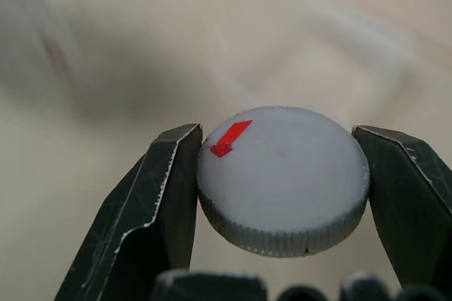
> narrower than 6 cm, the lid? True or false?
True
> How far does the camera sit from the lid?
8.3 cm
